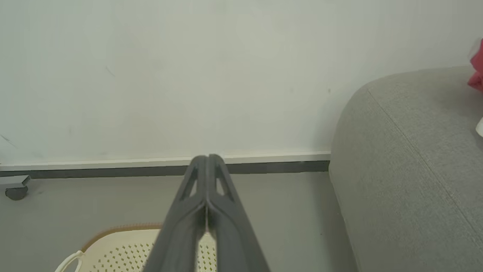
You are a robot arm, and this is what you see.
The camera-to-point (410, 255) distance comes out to 11.1 inches.
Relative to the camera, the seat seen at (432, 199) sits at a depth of 11.2 inches.
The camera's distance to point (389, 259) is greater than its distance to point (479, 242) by 3.4 inches.
